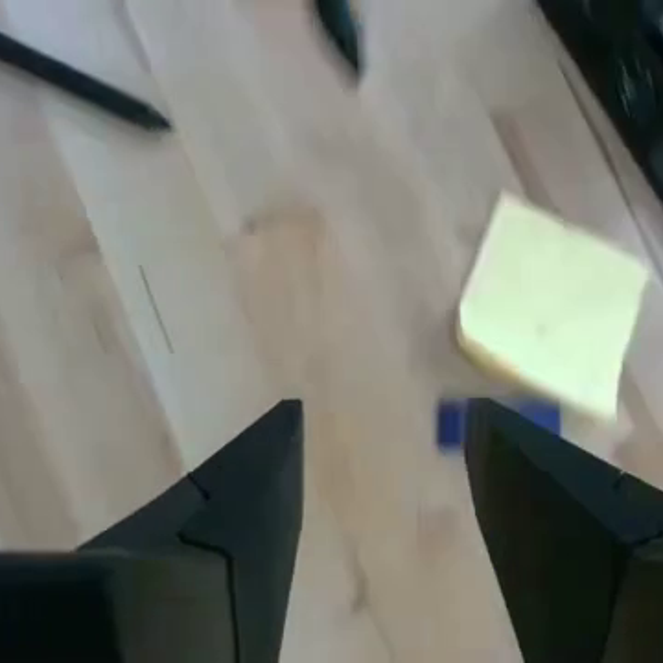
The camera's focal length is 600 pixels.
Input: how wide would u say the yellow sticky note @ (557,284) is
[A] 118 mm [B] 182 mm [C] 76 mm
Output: [C]
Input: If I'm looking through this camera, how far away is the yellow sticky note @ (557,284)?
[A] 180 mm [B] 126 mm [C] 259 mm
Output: [C]
